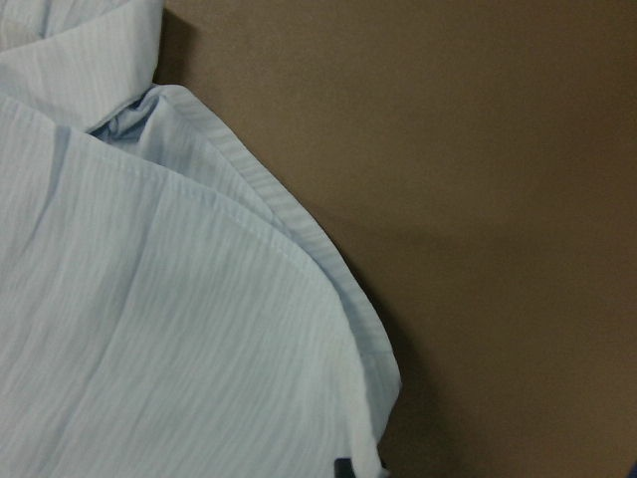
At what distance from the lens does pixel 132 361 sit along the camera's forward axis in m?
0.210

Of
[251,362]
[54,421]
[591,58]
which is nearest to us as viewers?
[591,58]

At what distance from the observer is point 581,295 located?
0.556 ft

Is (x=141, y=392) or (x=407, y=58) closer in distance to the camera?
(x=407, y=58)

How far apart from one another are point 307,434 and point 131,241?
0.377ft

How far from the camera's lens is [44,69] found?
220mm

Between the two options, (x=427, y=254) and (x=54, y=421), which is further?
(x=54, y=421)

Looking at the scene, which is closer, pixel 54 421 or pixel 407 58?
pixel 407 58

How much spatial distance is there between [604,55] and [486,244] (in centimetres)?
8.0

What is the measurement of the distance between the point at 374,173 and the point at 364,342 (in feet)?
0.221

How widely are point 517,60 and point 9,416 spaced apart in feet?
0.917

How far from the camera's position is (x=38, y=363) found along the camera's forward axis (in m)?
0.222

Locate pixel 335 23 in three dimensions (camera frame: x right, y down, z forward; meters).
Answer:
(0.007, -0.088, 0.189)

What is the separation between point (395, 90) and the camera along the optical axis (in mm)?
184

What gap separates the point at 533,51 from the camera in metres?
0.172

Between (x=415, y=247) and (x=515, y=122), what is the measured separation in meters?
0.060

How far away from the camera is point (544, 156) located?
172 mm

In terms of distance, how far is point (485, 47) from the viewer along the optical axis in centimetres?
17.6

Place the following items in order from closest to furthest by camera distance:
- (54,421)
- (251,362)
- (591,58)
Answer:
(591,58), (251,362), (54,421)

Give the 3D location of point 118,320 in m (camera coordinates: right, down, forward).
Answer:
(-0.092, 0.038, 0.211)

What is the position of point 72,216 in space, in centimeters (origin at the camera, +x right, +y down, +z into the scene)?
(-11.7, -1.0, 21.8)

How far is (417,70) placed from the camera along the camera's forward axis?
0.598 ft
